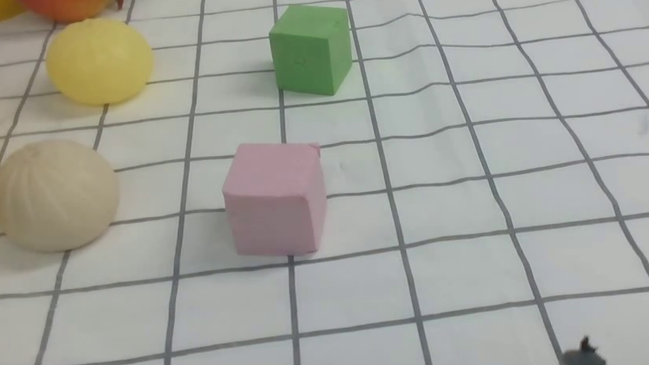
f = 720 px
(1) Checking: how far is the spot at pixel (65, 160) from my camera right now, in centimetres? Return JSON.
Solution: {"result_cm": 31.0}
(2) How far into the scene is the spot at pixel (109, 292), counting from the camera, in centimetres? Return JSON.
Solution: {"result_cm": 29.9}
(3) Of the spot at pixel (12, 291) and the spot at pixel (394, 335), which is a longer way from the camera? Return JSON.
Solution: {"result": "spot at pixel (12, 291)"}
(4) Give me the direct distance from the spot at pixel (42, 201) to the spot at pixel (12, 291). (in centimetres) Return JSON.
Solution: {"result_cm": 4.0}
(5) Say how much deeper the spot at pixel (339, 149) sits than the spot at pixel (596, 306). (in centimetres) Return JSON.
Solution: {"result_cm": 9.6}
(6) Checking: how far is the spot at pixel (42, 201) from my camera right now, in centimetres? Return JSON.
Solution: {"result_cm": 30.2}
(7) How far does the spot at pixel (109, 292) sit from the spot at pixel (339, 149), in centimetres? Return JSON.
Solution: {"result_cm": 12.7}
